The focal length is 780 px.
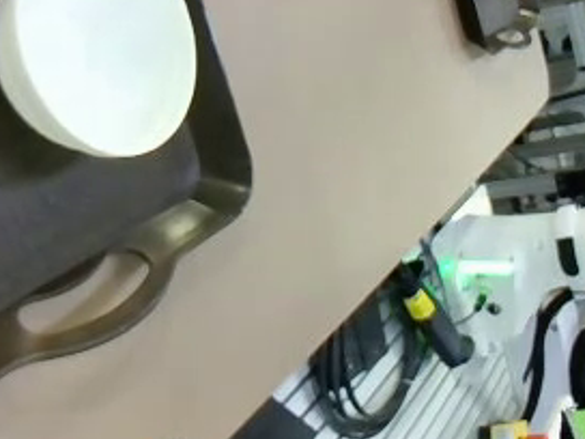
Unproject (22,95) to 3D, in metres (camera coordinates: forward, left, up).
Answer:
(0.312, 0.114, 0.050)

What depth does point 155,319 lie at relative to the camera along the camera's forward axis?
1.421ft

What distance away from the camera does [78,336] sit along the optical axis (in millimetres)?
346

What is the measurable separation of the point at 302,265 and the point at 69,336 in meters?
0.24

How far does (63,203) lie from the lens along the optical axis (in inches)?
15.11

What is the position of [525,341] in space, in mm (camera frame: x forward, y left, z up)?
(1270, -391, -210)

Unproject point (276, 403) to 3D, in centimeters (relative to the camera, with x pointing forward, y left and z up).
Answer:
(73.6, 1.7, -17.7)

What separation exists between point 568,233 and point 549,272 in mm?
64

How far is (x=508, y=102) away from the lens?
3.296 ft

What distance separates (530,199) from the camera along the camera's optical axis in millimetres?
3239

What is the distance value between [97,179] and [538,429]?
3.580 ft

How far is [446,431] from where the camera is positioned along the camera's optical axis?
3.500 ft

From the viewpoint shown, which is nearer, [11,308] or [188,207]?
[11,308]

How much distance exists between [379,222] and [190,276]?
9.65 inches

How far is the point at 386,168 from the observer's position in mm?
683

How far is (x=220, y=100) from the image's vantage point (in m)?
0.46

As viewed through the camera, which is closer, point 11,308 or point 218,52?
point 11,308

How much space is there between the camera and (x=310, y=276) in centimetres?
56.6

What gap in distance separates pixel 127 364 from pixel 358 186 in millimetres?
291

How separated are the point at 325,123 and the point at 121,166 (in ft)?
0.74
